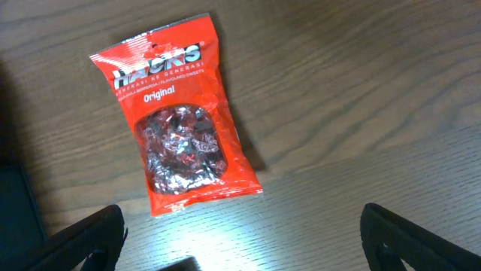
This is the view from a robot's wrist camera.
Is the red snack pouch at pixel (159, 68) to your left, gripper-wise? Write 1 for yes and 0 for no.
1
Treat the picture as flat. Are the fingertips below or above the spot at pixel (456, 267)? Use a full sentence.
The fingertips appear above the spot at pixel (456, 267) in the picture.
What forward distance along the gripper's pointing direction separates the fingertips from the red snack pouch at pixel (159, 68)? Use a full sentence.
In the pointing direction, the distance still to close between the jaws and the red snack pouch at pixel (159, 68) is 6.0 inches.
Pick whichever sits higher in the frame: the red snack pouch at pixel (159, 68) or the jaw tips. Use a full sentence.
In the frame, the red snack pouch at pixel (159, 68) appears higher than the jaw tips.
